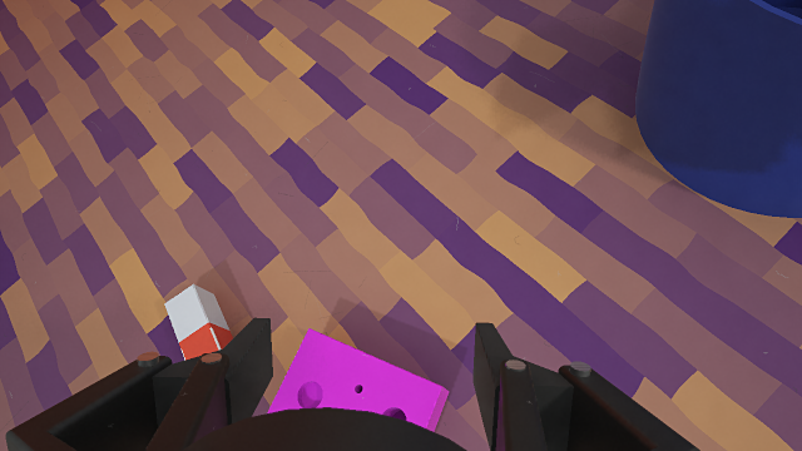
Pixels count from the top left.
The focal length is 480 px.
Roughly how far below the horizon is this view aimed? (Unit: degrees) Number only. 62
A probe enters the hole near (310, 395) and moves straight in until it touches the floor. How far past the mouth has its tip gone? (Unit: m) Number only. 0.006
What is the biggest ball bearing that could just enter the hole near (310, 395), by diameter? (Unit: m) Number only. 0.015
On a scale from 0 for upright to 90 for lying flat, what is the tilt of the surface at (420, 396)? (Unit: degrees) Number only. 90
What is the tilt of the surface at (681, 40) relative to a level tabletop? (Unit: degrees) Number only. 89
